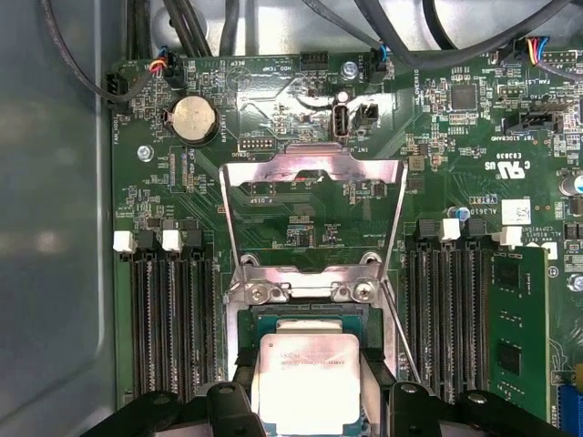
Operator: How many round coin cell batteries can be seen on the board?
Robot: One
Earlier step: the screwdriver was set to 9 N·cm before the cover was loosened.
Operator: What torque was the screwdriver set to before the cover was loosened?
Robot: 9 N·cm
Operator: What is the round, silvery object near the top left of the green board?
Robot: A coin cell battery
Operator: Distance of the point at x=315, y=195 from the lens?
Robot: about 16.4 centimetres
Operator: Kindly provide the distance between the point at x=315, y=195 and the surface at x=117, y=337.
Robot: about 11.2 centimetres
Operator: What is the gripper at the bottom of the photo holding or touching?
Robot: It appears to be holding a silver-topped CPU between its black fingers.
